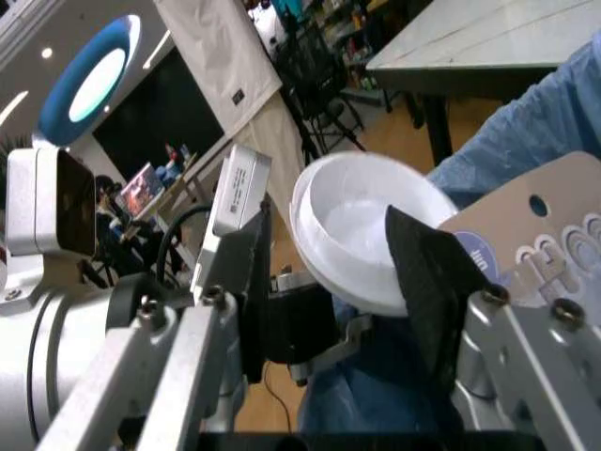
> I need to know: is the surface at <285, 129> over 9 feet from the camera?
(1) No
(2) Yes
(1)
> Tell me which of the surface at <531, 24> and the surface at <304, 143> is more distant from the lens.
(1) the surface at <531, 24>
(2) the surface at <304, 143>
(2)
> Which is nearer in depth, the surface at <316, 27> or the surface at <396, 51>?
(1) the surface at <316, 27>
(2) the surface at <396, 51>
(2)
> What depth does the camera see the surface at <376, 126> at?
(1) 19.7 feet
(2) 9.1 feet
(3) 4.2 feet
(2)
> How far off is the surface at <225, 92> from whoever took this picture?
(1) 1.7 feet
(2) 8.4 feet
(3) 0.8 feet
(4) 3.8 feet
(4)
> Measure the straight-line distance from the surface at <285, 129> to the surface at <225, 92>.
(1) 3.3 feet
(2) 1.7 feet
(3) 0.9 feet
(3)
